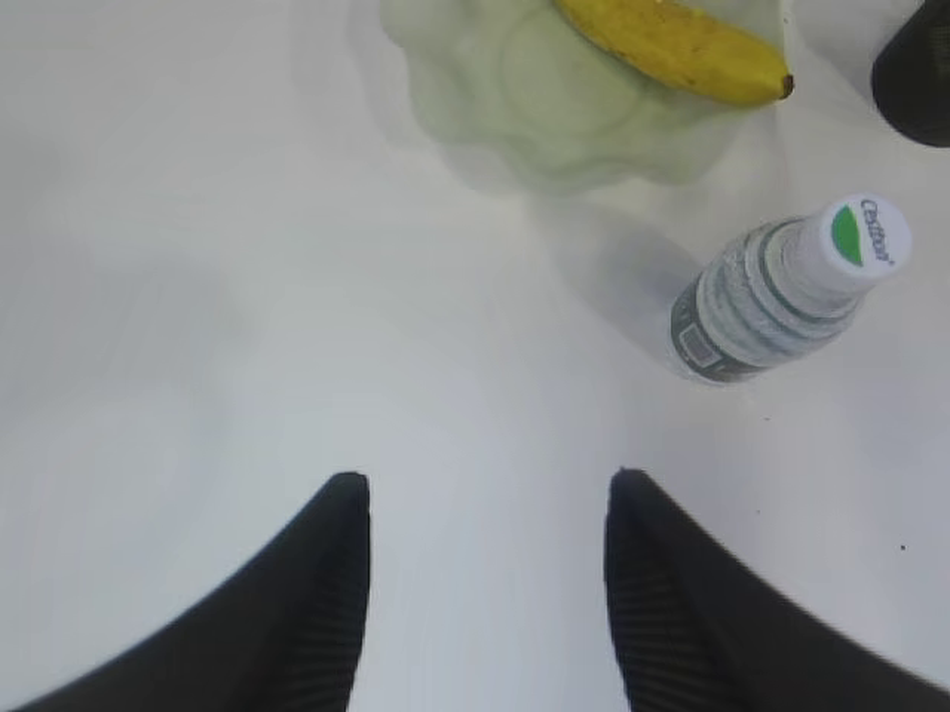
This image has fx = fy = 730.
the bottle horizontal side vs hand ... right
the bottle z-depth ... 280 millimetres
